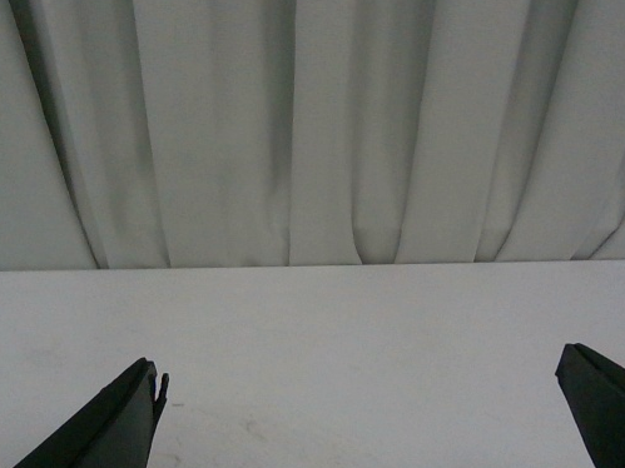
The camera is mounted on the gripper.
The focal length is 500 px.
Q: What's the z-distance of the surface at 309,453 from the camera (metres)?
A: ~0.358 metres
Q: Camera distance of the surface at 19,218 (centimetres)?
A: ~53.4 centimetres
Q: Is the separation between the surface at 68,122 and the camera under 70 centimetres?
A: yep
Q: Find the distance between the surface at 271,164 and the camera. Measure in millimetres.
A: ~516 millimetres
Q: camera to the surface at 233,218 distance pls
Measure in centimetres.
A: ~55.5 centimetres
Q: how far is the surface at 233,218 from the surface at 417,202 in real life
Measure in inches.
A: ~8.0 inches
